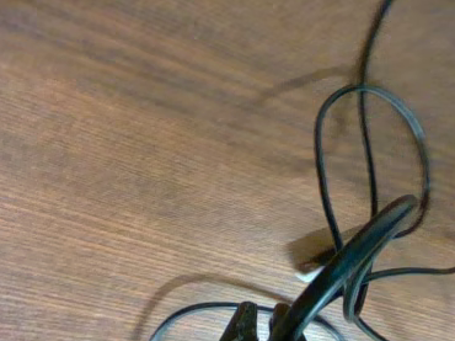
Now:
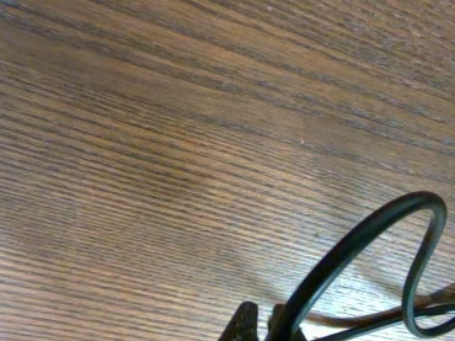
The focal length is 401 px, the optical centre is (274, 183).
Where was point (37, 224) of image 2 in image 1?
[42, 165]
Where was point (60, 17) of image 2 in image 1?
[69, 35]
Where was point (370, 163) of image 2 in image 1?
[267, 137]
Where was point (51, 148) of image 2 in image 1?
[56, 115]
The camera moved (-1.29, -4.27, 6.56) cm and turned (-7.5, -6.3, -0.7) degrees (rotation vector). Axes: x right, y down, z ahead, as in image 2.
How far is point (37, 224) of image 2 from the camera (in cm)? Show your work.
In image 1: (42, 165)
Lens distortion: small
With the camera's turn undone = (42, 165) rotated by (7.5, 6.3, 0.7) degrees = (95, 112)
Shift in y = 112 - 224 = -112 px
Pixels from centre = 112 - 183 = -71 px
Depth = (focal length × move down - pixels from centre × move ahead) / shift = (401 × (-4.27) - (-71) × 6.56) / (-112) = (-1712.27 - (-465.76)) / (-112) = -1246.51 / (-112) = 11.1 cm
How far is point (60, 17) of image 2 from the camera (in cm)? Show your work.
In image 1: (69, 35)
Lens distortion: small
With the camera's turn undone = (69, 35) rotated by (7.5, 6.3, 0.7) degrees = (114, -21)
Shift in x = 114 - 60 = 54 px
Pixels from centre = 114 - 274 = -160 px
Depth = (focal length × move right - pixels from centre × move ahead) / shift = (401 × (-1.29) - (-160) × 6.56) / 54 = (-517.29 - (-1049.6)) / 54 = 532.31 / 54 = 9.9 cm
